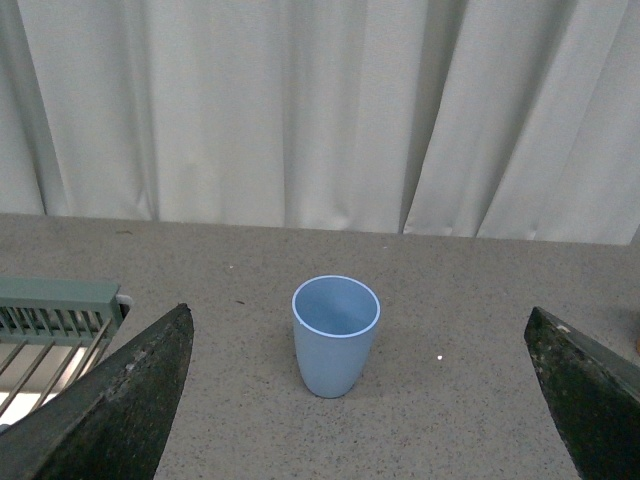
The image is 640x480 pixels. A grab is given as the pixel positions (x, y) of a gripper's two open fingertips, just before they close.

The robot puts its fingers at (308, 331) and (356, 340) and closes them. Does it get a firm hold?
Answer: No

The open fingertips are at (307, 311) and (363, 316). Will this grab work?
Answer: No

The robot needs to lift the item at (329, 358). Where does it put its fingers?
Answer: [[286, 322], [381, 333]]

